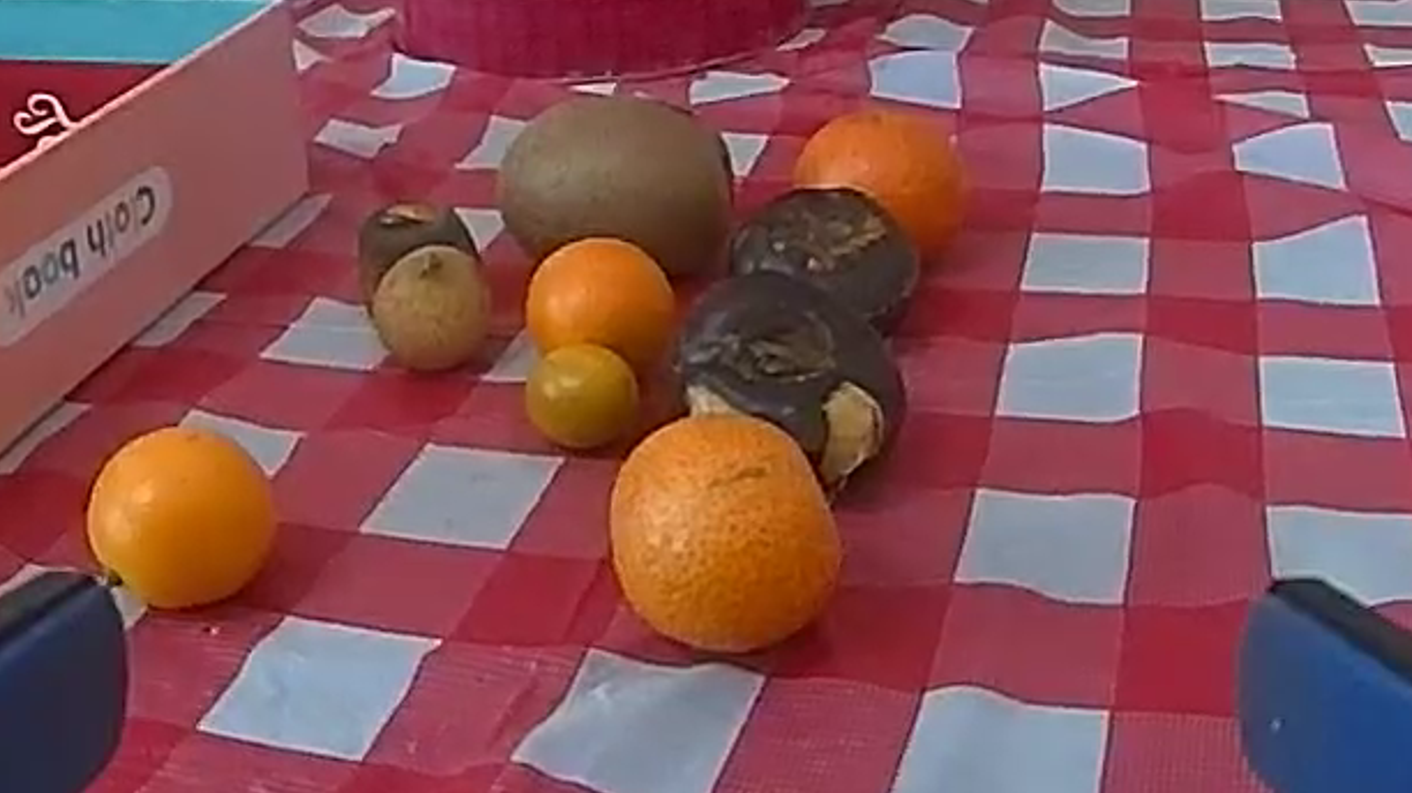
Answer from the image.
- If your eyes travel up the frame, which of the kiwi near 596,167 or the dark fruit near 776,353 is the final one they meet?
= the kiwi
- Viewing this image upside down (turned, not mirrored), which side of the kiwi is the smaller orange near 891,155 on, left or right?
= left
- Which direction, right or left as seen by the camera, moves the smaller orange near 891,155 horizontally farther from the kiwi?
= right
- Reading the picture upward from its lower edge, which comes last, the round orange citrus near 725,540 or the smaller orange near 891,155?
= the smaller orange
